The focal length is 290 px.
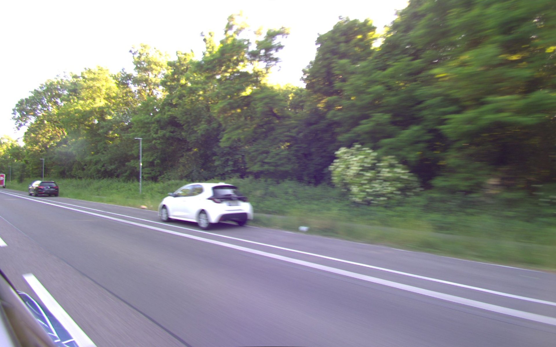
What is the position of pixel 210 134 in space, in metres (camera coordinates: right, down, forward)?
(-5.80, -3.46, 26.64)

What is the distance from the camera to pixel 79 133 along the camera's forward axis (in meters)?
40.1

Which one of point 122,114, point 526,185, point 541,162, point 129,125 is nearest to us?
point 526,185

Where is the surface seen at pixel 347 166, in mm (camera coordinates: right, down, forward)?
(3426, -264, 13360)

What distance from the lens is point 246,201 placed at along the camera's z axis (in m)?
9.70

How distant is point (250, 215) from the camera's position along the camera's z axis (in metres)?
9.82

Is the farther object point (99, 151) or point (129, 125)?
point (99, 151)

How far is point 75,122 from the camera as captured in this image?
40.8 meters

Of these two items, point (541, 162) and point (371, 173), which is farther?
point (541, 162)

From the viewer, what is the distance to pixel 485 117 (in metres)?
8.56

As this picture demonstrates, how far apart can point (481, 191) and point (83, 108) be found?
45.7m

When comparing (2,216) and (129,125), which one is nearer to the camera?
(2,216)

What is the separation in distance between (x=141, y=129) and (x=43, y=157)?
161ft

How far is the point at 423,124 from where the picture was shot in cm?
1225

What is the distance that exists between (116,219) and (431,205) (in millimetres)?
12015

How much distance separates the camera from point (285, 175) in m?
19.3

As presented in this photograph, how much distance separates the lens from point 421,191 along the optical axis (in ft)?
39.2

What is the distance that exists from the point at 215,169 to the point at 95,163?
2275 centimetres

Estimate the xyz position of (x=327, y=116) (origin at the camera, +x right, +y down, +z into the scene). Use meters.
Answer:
(3.20, -3.22, 17.22)

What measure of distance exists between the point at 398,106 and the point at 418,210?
176 inches

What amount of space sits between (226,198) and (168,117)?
22536 millimetres

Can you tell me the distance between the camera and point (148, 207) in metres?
16.1

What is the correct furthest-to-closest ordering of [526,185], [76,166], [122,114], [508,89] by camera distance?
[76,166] → [122,114] → [526,185] → [508,89]
